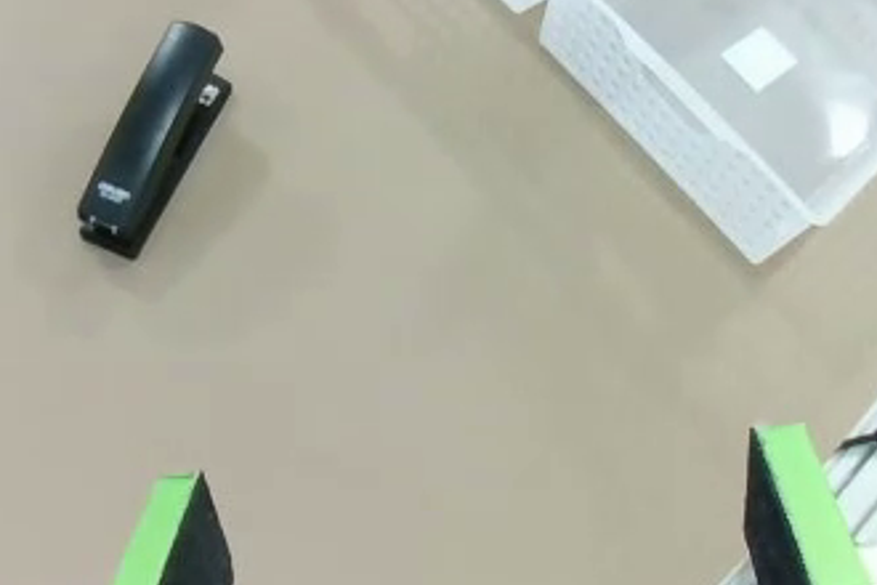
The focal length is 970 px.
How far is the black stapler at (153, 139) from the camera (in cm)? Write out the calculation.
Physical span ≈ 12.1 cm
Endpoints: (95, 242), (214, 34)
Span in the image = √((214 − 95)² + (242 − 34)²) = 240 px
Distance from the camera = focal length × physical span ÷ span in the image = 970 × 12.1 ÷ 240 = 48.9 cm
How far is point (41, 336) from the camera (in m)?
0.45
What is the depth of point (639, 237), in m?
0.53
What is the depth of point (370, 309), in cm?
48.7
